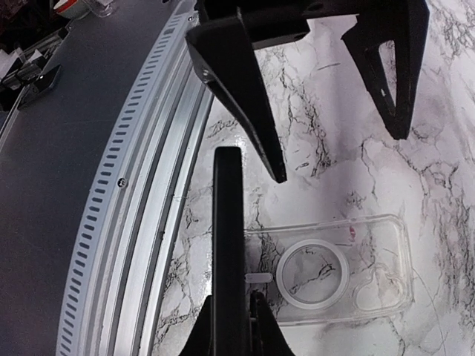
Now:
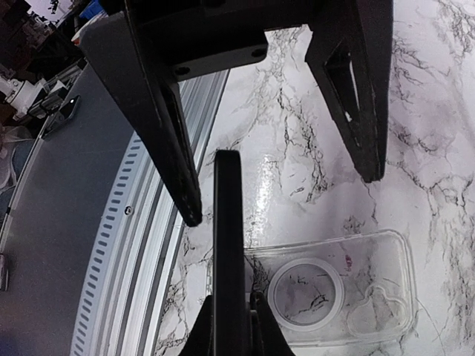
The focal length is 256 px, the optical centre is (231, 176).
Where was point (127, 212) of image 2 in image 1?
[120, 184]
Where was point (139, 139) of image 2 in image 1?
[132, 110]
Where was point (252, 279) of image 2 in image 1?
[260, 251]
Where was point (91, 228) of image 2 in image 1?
[78, 203]
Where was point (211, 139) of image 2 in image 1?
[211, 114]
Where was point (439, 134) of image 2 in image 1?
[429, 124]
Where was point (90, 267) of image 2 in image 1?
[77, 244]
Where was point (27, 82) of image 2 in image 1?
[2, 51]
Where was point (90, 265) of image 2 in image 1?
[78, 241]
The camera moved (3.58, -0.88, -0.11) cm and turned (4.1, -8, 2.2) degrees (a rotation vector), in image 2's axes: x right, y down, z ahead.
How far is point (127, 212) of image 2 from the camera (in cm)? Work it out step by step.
In image 1: (120, 184)
Lens distortion: too large to triangulate
Depth: about 26.9 cm
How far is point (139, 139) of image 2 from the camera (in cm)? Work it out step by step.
In image 1: (132, 110)
Lens distortion: too large to triangulate
Depth: about 32.1 cm
